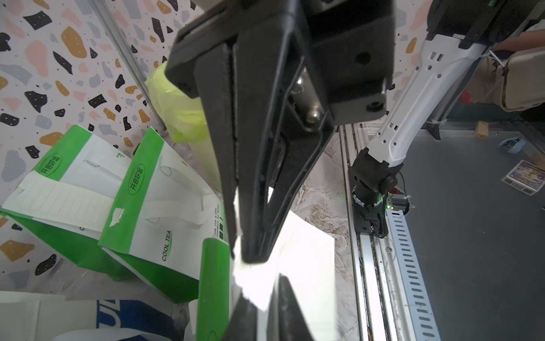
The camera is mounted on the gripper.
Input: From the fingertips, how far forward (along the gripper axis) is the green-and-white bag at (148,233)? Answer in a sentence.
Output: Depth-wise, along the approach, the green-and-white bag at (148,233) lies in front of the fingers by 131 mm.
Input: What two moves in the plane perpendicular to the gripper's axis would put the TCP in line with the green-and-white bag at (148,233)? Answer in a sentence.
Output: The sideways and vertical offset from the gripper's axis to the green-and-white bag at (148,233) is 159 mm to the left and 86 mm down.
